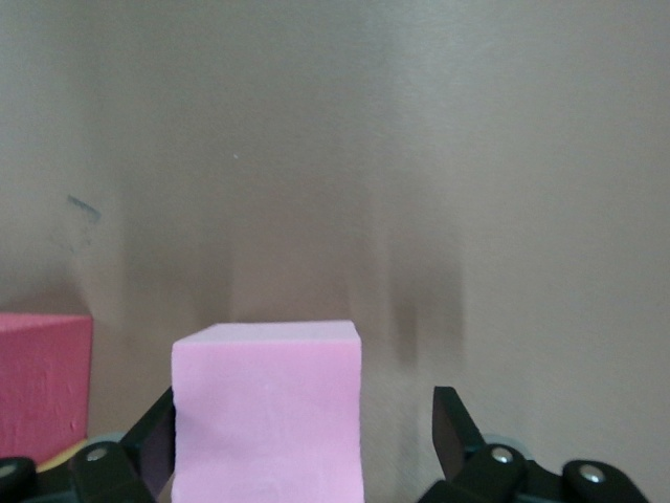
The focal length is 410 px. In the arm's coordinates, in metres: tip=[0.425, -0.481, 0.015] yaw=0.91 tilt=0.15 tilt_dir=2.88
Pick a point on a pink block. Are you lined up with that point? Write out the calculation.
Pink block: pixel (267, 410)
Going straight down, the gripper lands at: (312, 409)
Error right in the picture ≈ -0.010 m
Error up in the picture ≈ 0.011 m
Picture right, in the arm's axes = (cos(yaw), sin(yaw)) = (cos(0.91), sin(0.91)) = (0.614, 0.790)
Picture up, in the arm's axes = (-sin(yaw), cos(yaw)) = (-0.790, 0.614)
Move = error right × picture right + error up × picture up = -0.010 × (0.614, 0.790) + 0.011 × (-0.790, 0.614) = (-0.015, -0.001) m
Target = tip + move = (0.425, -0.481) + (-0.015, -0.001) = (0.410, -0.482) m
Length of the move = √((-0.015)² + (-0.001)²) = 0.015 m
Lined up (within 0.02 m)? 0.015 < 0.02, so yes
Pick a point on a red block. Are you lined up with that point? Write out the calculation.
Red block: pixel (41, 389)
Going straight down, the gripper lands at: (312, 409)
Error right in the picture ≈ -0.113 m
Error up in the picture ≈ 0.008 m
Picture right, in the arm's axes = (cos(yaw), sin(yaw)) = (cos(0.91), sin(0.91)) = (0.614, 0.790)
Picture up, in the arm's axes = (-sin(yaw), cos(yaw)) = (-0.790, 0.614)
Move = error right × picture right + error up × picture up = -0.113 × (0.614, 0.790) + 0.008 × (-0.790, 0.614) = (-0.076, -0.084) m
Target = tip + move = (0.425, -0.481) + (-0.076, -0.084) = (0.349, -0.565) m
Length of the move = √((-0.076)² + (-0.084)²) = 0.113 m
Lined up (within 0.02 m)? 0.113 ≥ 0.02, so no
